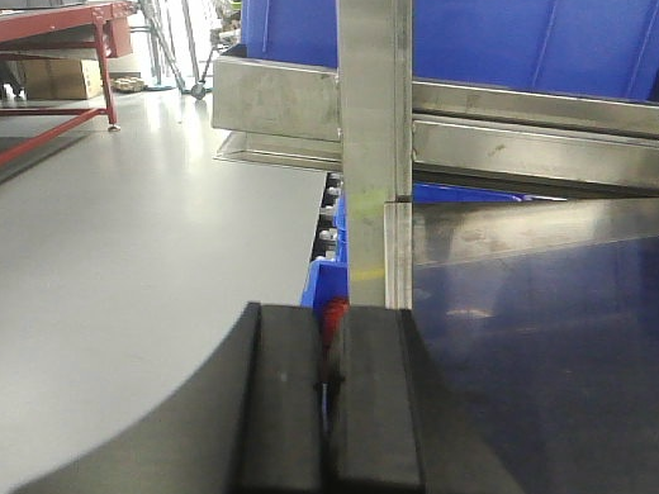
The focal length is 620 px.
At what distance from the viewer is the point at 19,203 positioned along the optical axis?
2395 millimetres

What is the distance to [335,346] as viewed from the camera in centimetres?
10.6

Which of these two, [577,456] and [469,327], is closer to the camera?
[577,456]

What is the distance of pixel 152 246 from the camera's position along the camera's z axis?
7.387 ft

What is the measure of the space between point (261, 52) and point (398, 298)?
31.0 cm

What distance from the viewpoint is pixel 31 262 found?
7.012ft

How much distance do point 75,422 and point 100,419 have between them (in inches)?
2.43

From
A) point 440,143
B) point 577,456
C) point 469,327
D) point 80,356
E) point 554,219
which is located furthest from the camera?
point 80,356

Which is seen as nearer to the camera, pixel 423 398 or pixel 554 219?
pixel 423 398

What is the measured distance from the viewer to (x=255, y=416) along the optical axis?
3.45 inches

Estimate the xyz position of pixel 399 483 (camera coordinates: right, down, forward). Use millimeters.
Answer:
(8, 27, 74)

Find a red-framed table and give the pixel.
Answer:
(6, 38)

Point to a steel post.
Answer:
(373, 100)

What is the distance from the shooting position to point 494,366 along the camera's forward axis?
353 millimetres

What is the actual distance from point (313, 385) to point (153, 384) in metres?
1.659

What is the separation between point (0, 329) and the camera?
6.187 feet

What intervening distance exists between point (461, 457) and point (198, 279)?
6.694 ft

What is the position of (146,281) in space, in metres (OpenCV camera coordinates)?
(-0.602, 0.114, 2.050)

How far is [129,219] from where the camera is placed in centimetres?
240.4
